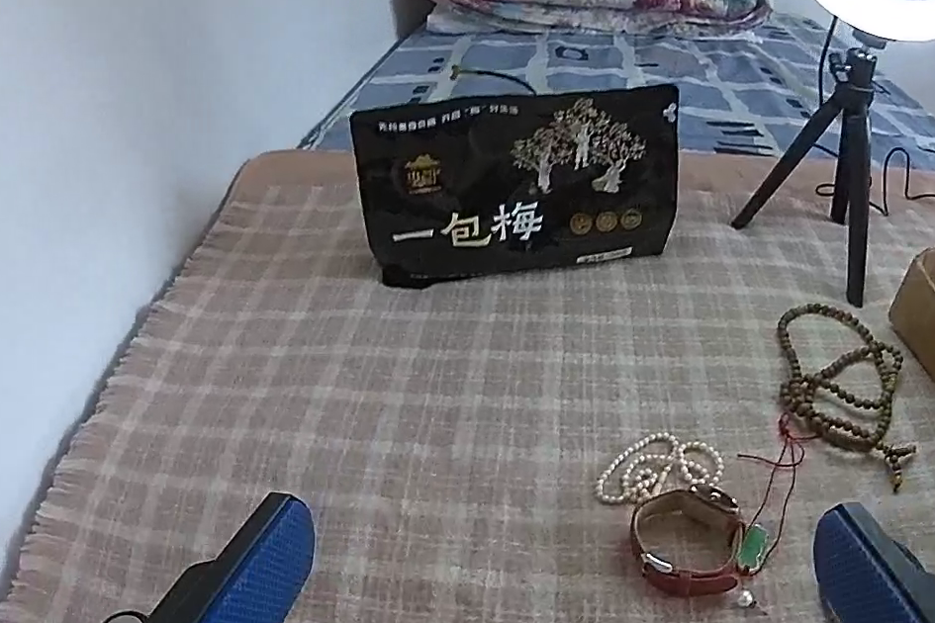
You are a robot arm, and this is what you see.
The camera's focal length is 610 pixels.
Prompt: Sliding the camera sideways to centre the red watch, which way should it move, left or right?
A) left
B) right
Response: B

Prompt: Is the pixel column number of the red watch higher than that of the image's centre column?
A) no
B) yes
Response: B

